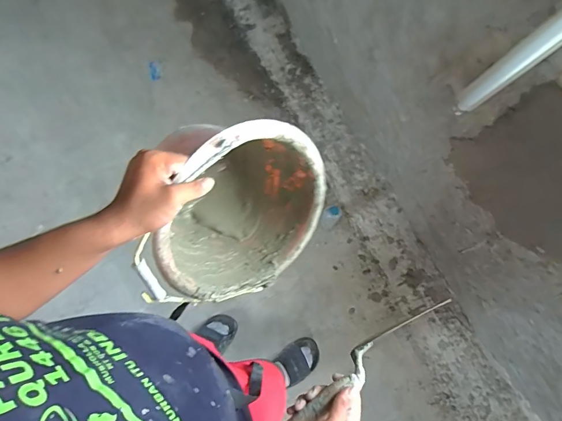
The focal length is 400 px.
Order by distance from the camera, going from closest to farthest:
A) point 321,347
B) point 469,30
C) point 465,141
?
1. point 469,30
2. point 465,141
3. point 321,347

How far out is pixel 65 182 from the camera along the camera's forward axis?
1.670 metres

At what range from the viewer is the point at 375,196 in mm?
1603

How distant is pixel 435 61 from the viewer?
3.285 ft

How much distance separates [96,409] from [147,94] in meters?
1.638

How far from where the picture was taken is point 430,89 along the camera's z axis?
3.506 ft

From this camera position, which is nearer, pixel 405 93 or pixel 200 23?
pixel 405 93

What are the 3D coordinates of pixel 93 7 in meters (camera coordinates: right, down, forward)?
(-0.855, -0.926, 1.799)

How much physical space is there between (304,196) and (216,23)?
1.453 meters

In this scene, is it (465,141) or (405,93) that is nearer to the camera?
(465,141)

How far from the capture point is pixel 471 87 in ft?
2.766

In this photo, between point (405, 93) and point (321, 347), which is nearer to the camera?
point (405, 93)

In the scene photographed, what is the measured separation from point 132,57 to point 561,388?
78.56 inches

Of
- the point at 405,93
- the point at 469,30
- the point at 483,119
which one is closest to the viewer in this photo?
the point at 469,30

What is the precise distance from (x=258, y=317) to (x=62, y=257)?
1.154 meters

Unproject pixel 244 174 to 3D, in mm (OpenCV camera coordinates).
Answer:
(-70, -69, 752)

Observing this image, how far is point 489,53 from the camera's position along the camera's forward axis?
0.826m

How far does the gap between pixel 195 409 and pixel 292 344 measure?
1.096m

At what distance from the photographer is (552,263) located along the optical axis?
94.2 centimetres

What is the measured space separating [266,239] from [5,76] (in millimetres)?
1645

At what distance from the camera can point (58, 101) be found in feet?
5.623

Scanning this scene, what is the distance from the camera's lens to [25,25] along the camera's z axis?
1.774 meters

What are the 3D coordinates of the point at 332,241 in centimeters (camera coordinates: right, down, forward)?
(20.8, 12.6, 161.3)
